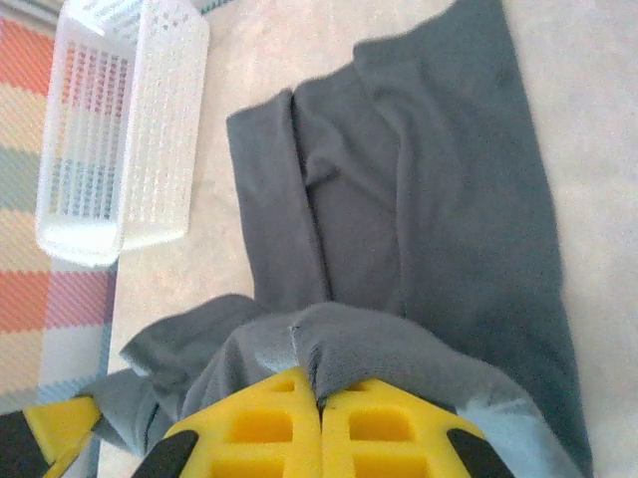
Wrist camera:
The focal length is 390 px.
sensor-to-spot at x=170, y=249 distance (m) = 0.515
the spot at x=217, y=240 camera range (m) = 0.455
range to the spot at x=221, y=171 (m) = 0.460
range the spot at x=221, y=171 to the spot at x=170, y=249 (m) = 0.135
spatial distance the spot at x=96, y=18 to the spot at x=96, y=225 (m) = 0.289
